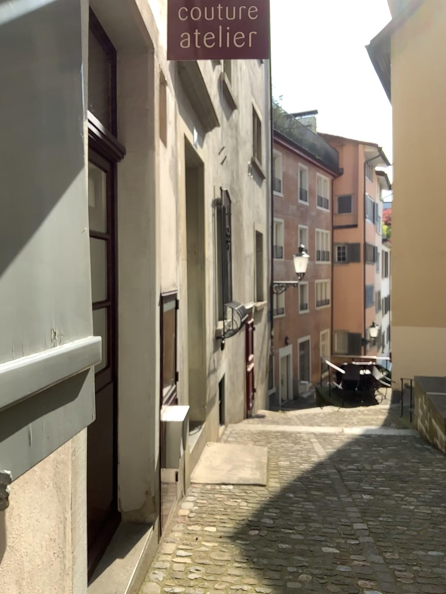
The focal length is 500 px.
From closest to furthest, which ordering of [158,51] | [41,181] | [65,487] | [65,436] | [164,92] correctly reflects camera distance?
[41,181], [65,436], [65,487], [158,51], [164,92]

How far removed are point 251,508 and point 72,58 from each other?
3248mm

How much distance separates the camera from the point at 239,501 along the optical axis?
375 cm

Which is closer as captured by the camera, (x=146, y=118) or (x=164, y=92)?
(x=146, y=118)

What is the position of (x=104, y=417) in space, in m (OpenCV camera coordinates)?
(-0.67, 0.69, 2.81)

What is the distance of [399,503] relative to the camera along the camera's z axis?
12.5 feet

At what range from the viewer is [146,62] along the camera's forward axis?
2.82 m

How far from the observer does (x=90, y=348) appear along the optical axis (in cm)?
131

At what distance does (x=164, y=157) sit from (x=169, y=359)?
1.41 meters

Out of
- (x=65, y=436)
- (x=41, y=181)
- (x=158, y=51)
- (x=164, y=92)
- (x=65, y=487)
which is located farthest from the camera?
(x=164, y=92)

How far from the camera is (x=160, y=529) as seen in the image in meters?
3.07

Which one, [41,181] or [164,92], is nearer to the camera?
[41,181]

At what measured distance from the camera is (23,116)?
1.02m

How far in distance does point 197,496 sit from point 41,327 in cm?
315

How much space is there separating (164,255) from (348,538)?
7.09 ft

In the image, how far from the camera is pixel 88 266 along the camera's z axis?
1355 mm

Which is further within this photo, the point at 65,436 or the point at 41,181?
the point at 65,436

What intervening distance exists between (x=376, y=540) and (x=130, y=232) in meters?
2.47

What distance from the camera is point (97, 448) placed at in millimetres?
2742

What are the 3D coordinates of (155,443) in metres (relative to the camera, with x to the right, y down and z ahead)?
(-0.41, 0.88, 2.97)

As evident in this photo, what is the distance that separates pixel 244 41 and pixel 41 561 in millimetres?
2100

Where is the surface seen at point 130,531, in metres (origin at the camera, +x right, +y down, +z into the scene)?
(-0.52, 1.32, 2.78)

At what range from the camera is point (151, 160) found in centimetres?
293
